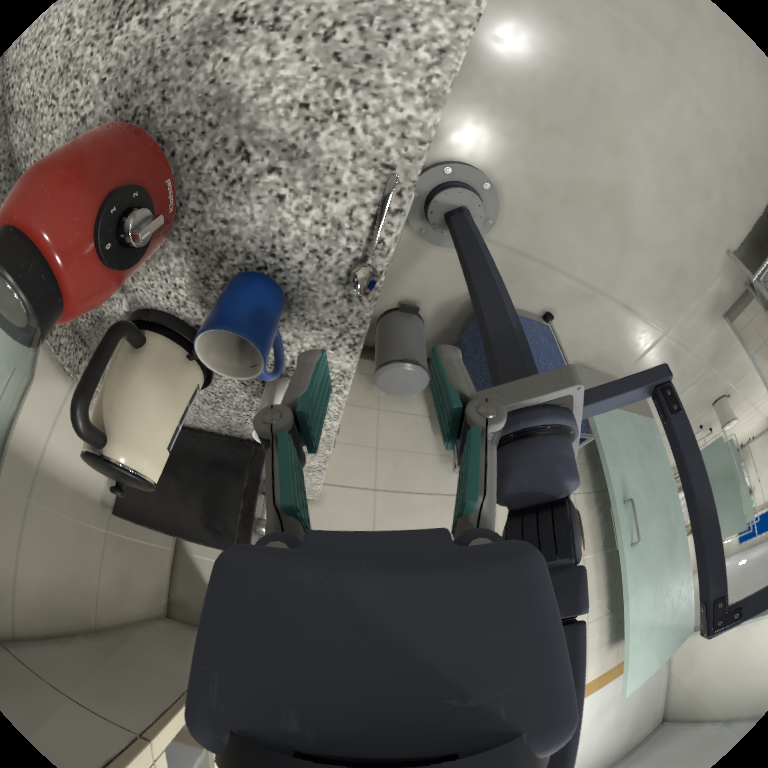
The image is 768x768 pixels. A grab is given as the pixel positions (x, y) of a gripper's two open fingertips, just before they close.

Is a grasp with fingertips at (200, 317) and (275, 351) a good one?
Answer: Yes

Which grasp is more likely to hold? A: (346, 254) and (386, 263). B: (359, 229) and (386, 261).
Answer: B

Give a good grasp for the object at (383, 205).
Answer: [[362, 224], [391, 232]]

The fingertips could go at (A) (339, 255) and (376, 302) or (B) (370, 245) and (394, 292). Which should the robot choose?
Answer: A

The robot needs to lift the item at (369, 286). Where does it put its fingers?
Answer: [[340, 278], [388, 277]]

